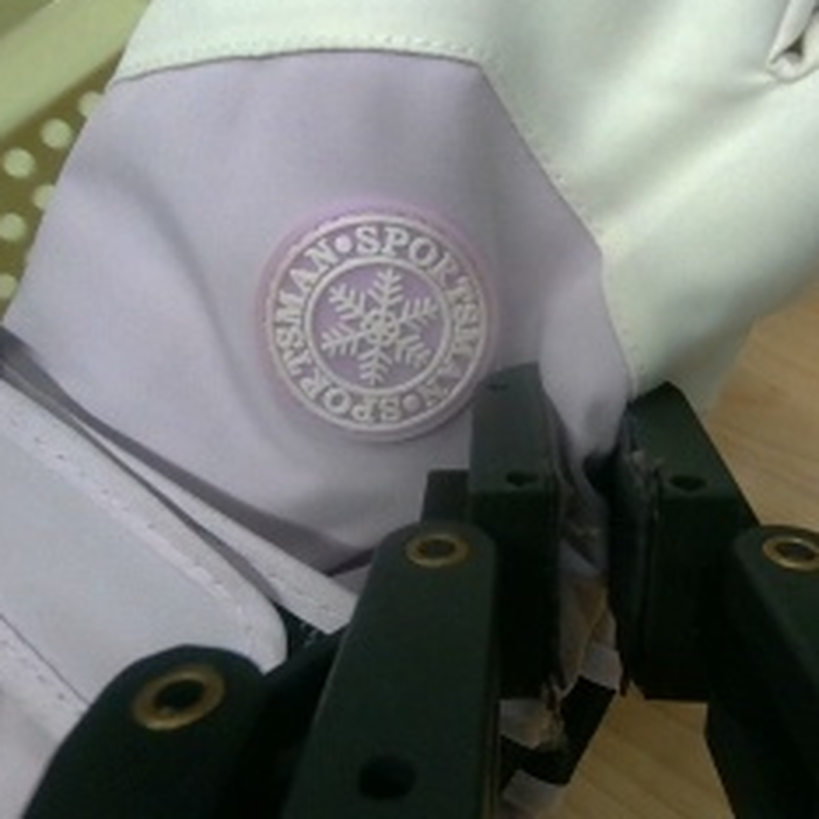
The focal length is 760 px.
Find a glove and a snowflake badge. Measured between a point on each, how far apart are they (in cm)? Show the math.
Glove: at (355, 120), depth ≈ 8.7 cm
Snowflake badge: at (376, 292), depth ≈ 9.1 cm
Offset across the image ≈ 1.9 cm
Depth offset = 9.1 - 8.7 = 0.4 cm
Total distance = √(offset across the image² + depth offset²) = √(1.9² + 0.4²) = 1.9 cm
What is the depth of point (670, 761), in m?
0.197
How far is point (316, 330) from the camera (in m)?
0.092
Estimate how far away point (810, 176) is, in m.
0.090
